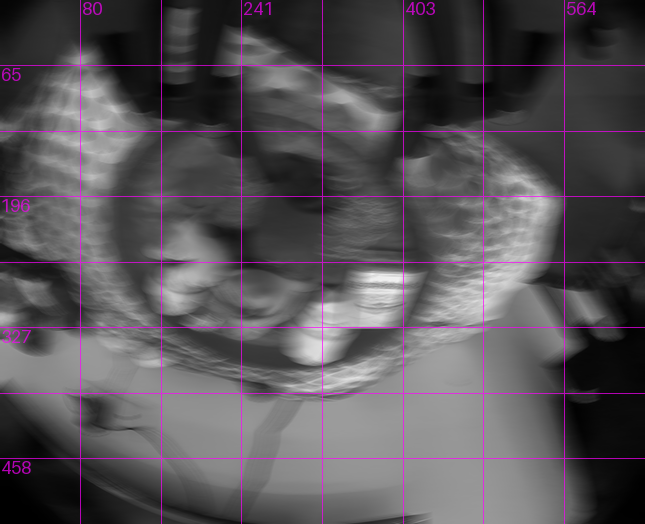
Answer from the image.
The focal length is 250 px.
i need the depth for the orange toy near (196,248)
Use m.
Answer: It's 0.174 meters away.
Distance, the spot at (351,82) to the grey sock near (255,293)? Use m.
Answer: 0.270 meters
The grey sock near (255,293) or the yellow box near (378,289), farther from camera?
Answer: The yellow box is further away.
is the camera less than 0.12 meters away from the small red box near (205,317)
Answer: No.
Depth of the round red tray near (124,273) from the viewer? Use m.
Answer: About 0.198 meters.
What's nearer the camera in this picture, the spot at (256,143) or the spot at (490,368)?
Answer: I'd say the spot at (256,143).
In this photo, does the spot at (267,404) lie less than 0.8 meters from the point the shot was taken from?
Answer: Yes.
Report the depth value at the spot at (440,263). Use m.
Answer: Approximately 0.183 meters.
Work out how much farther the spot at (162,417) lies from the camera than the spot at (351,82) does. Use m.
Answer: Close to 0.053 meters.
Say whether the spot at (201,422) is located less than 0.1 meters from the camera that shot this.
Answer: No.
